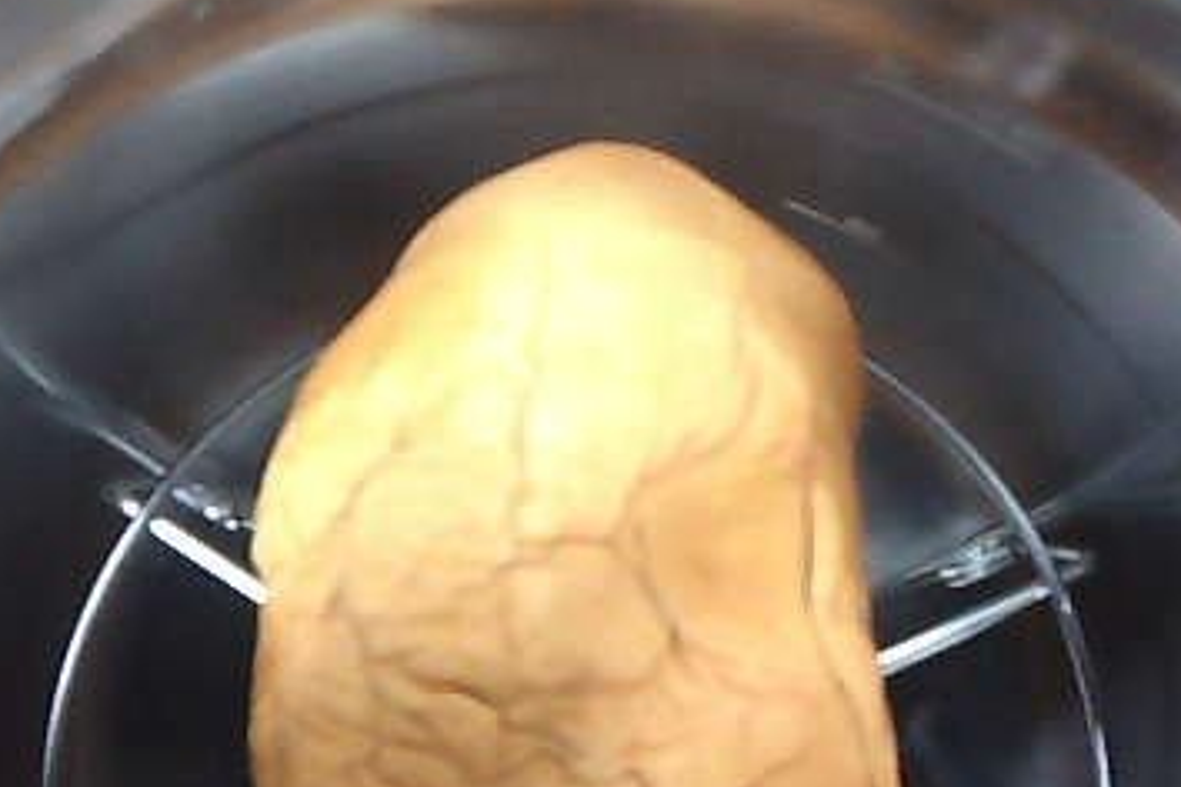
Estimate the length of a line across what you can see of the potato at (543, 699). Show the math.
True size ≈ 4.4 cm
Endpoints: (251, 727), (872, 668)
Size in the image = √((872 − 251)² + (727 − 668)²) = 624 px
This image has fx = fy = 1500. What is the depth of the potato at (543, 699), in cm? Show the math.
Depth = focal length × true size / size in the image = 1500 × 4.4 / 624 = 10.6 cm
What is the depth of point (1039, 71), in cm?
10.7
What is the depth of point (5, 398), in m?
0.126
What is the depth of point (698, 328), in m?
0.107
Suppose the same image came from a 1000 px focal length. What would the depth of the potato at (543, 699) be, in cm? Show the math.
Depth = focal length × true size / size in the image = 1000 × 4.4 / 624 = 7.1 cm
